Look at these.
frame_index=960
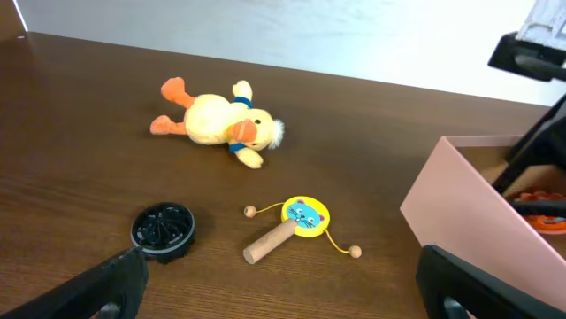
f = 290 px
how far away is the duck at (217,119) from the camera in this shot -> 13.2 in
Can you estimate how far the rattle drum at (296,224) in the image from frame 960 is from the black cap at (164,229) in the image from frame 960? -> 4.7 in
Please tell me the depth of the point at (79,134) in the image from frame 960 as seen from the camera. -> 14.1 in
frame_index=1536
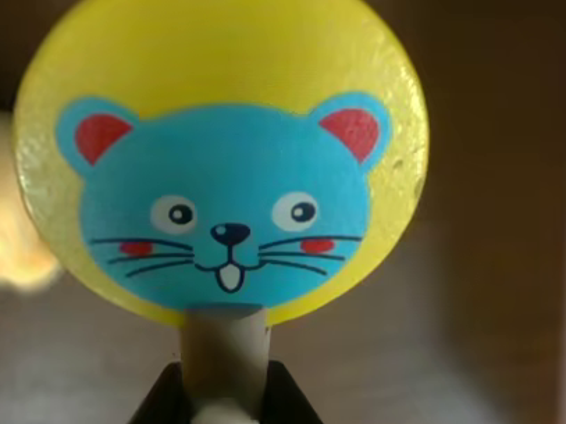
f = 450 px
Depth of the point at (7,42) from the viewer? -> 6.2 in
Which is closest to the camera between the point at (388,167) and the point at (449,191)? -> the point at (388,167)
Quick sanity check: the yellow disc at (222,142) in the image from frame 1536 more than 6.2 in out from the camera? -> no
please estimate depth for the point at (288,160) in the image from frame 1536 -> 2.7 in
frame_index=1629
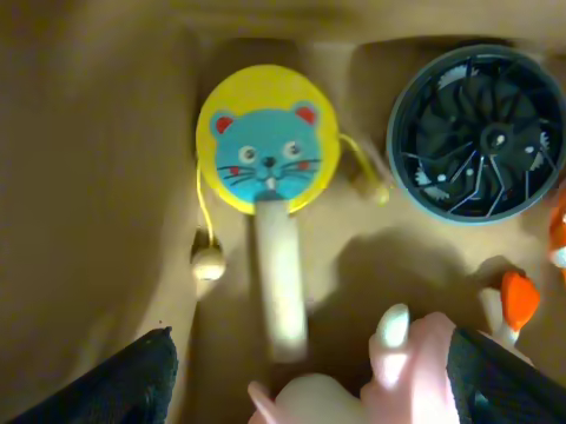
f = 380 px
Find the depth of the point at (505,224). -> 5.2 in
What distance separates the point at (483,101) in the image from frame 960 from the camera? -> 23.3 in
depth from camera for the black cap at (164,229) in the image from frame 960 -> 9.5 in
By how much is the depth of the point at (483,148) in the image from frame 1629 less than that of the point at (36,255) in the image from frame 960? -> 4.9 in
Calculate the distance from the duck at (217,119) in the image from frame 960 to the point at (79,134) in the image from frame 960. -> 7.1 in
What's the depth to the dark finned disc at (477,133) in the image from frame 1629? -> 4.3 in
